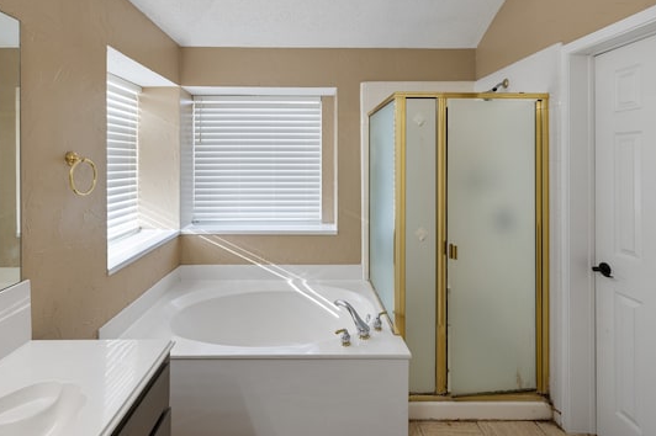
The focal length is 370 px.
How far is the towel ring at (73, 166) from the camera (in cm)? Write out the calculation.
Endpoints: (74, 151), (83, 196)
Actual size ≈ 18.9 cm
Size in pixels = √((83 − 74)² + (196 − 151)²) = 46 px
Distance from the camera = focal length × actual size ÷ size in pixels = 370 × 18.9 ÷ 46 = 152.0 cm
